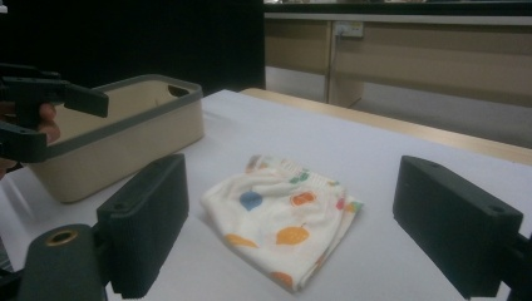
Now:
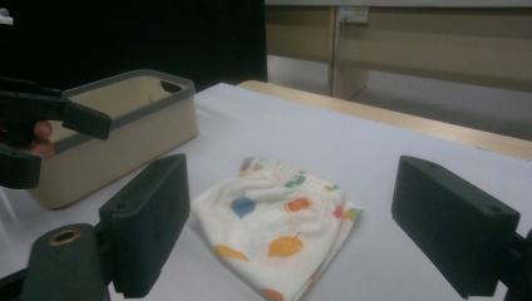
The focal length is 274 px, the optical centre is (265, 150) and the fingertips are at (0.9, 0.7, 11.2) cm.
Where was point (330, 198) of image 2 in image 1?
[333, 192]
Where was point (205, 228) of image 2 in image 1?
[215, 219]
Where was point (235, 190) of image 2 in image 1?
[243, 184]
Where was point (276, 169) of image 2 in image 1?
[281, 167]
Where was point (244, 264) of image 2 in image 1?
[253, 250]
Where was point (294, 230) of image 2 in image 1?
[299, 221]
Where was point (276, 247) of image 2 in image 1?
[283, 236]
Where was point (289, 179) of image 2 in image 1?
[293, 176]
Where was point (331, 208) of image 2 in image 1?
[334, 201]
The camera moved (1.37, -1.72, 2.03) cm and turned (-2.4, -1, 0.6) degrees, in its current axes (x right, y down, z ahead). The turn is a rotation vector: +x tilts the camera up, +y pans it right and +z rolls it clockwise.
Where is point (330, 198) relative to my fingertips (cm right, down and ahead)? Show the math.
In image 1: (333, 192)
Lens distortion: small
Without the rotation = (333, 192) rotated by (2.4, 1, -0.6) degrees = (338, 180)
Disparity in y = 180 − 198 = -18 px
Pixels from centre = 180 − 150 = 30 px
Depth = (focal length × move down − pixels from centre × move ahead) / disparity = (274 × (-1.72) − 30 × 2.03) / (-18) = (-471.28 − 60.9) / (-18) = -532.18 / (-18) = 29.6 cm
Right of the camera = (x − centre x) × depth / focal length = (330 − 265) × 29.6 / 274 = 7.0 cm
Down from the camera = (y − centre y) × depth / focal length = (198 − 150) × 29.6 / 274 = 5.2 cm
From the fingertips = (right, down, depth) − fingertips = (7.0, 5.2, 29.6) − (0.9, 0.7, 11.2) = (6.1, 4.5, 18.4) cm
If I closed now, would that point be between the fingertips? no
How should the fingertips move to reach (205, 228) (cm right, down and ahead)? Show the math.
In image 1: (215, 219)
Lens distortion: small
Without the rotation = (215, 219) rotated by (2.4, 1, -0.6) degrees = (221, 207)
Disparity in y = 207 − 228 = -21 px
Pixels from centre = 207 − 150 = 57 px
Depth = (focal length × move down − pixels from centre × move ahead) / disparity = (274 × (-1.72) − 57 × 2.03) / (-21) = (-471.28 − 115.71) / (-21) = -586.99 / (-21) = 28.0 cm
Right of the camera = (x − centre x) × depth / focal length = (205 − 265) × 28.0 / 274 = -6.1 cm
Down from the camera = (y − centre y) × depth / focal length = (228 − 150) × 28.0 / 274 = 8.0 cm
From the fingertips = (right, down, depth) − fingertips = (-6.1, 8.0, 28.0) − (0.9, 0.7, 11.2) = (-7.0, 7.3, 16.8) cm
If I closed now, would that point be between the fingertips? no
